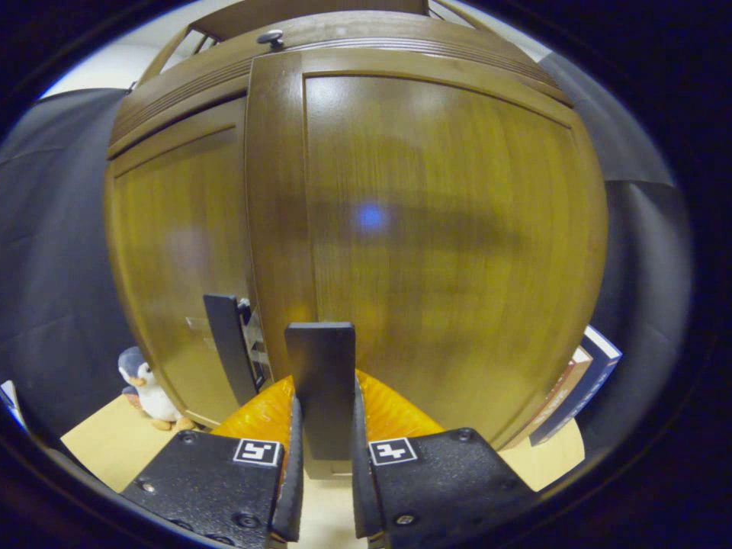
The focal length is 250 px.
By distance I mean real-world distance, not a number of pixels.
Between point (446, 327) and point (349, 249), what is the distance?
0.096 meters

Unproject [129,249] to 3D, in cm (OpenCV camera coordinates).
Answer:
(-27.4, -3.7, 18.4)

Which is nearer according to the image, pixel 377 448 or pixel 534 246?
pixel 377 448

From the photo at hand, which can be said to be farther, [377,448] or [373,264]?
[373,264]

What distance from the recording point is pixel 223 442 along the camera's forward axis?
0.054 metres

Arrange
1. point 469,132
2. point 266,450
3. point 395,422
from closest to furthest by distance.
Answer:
point 266,450 → point 395,422 → point 469,132

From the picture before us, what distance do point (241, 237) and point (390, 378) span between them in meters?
0.181

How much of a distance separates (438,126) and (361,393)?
0.189 meters

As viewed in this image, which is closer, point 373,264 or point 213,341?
point 373,264

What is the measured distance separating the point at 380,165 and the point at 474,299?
0.122m

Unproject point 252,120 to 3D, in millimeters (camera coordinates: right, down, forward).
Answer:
(-80, -137, 137)

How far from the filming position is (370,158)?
143 millimetres

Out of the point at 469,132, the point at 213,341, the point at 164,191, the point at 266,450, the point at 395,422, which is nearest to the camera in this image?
the point at 266,450

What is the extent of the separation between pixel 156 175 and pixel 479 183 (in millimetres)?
285

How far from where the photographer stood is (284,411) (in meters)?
0.091

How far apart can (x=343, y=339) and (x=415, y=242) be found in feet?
0.291

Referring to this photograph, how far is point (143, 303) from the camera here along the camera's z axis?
208 millimetres

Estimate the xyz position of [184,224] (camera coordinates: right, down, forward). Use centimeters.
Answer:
(-16.1, -5.4, 17.2)

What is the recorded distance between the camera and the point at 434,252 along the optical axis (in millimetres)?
158

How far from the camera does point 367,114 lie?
0.134 meters

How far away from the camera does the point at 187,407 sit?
27.9 centimetres

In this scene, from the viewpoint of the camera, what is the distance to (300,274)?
0.167m

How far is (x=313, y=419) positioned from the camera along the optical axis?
0.108m
